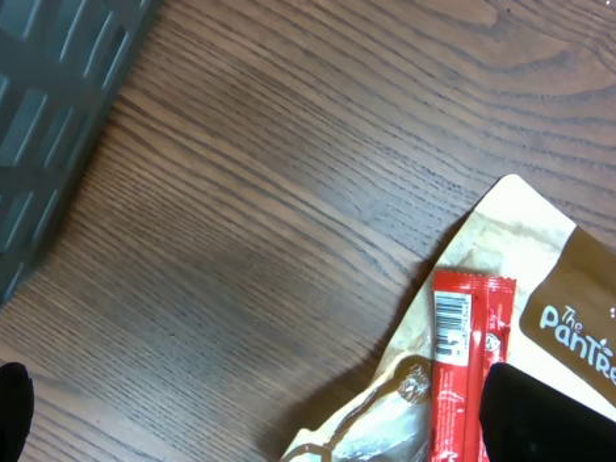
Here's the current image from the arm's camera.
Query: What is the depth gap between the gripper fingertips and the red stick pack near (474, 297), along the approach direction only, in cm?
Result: Roughly 9.1 cm.
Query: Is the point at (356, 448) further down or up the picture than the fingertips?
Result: Down.
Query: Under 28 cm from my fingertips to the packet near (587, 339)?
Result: Yes.
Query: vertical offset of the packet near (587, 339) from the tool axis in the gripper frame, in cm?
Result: Down by 5.7 cm.
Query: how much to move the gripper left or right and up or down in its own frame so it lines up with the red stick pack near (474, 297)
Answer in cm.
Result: Right by 10.3 cm, down by 3.7 cm.
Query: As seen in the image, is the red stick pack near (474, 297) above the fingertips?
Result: Yes.
